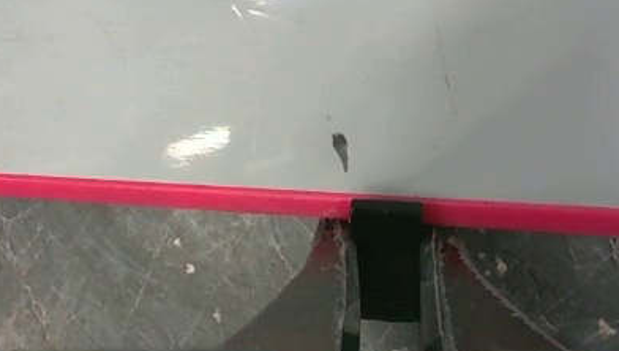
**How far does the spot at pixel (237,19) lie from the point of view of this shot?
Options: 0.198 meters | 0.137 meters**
0.137 meters

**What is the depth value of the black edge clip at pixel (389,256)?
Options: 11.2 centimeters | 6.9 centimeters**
11.2 centimeters

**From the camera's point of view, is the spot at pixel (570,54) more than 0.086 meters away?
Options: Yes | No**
Yes

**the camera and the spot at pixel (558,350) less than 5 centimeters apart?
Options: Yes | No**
No

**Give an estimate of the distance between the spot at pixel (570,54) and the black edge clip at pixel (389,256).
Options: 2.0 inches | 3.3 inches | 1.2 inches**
2.0 inches

